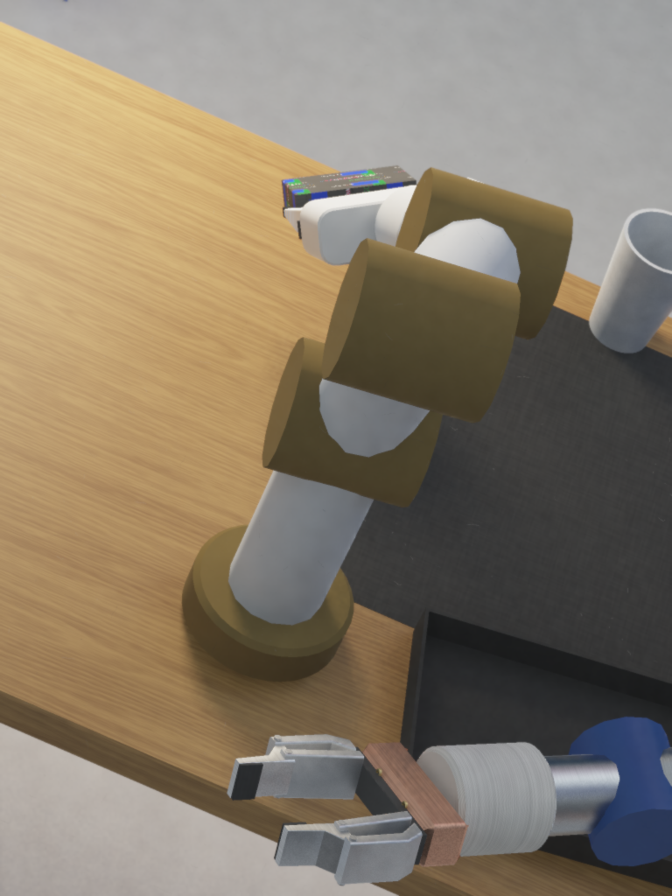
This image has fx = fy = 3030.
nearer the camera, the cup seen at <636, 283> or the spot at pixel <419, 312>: the spot at pixel <419, 312>
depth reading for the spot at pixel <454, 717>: 2.02 m
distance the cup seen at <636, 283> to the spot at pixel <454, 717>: 0.41 m
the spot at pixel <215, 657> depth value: 1.98 m
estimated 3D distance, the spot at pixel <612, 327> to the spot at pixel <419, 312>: 0.61 m
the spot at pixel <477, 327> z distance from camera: 1.71 m
